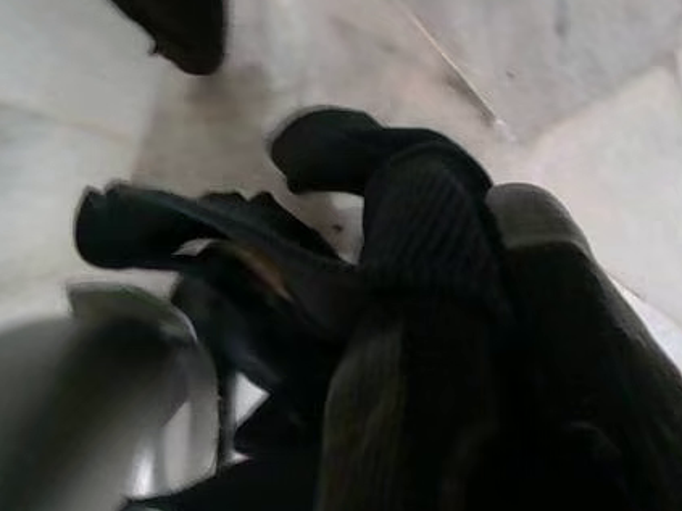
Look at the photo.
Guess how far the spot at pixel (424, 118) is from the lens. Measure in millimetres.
625 millimetres
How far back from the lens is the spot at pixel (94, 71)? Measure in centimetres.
59.0 centimetres
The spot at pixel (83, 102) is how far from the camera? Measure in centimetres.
59.0 centimetres
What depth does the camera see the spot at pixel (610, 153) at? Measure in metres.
0.648 metres
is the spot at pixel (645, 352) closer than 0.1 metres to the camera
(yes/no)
Yes
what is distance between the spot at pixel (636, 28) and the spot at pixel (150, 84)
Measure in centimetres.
48.0 centimetres
